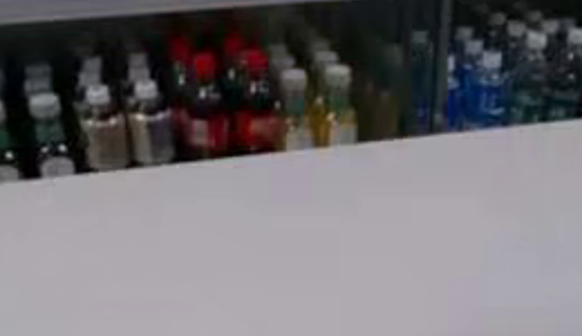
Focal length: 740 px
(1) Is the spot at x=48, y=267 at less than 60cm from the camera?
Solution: Yes.
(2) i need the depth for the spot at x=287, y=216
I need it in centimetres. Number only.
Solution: 34.8
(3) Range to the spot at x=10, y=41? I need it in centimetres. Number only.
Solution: 124.5
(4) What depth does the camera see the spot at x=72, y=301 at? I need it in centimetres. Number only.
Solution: 29.1
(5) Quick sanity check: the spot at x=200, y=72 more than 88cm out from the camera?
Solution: Yes.
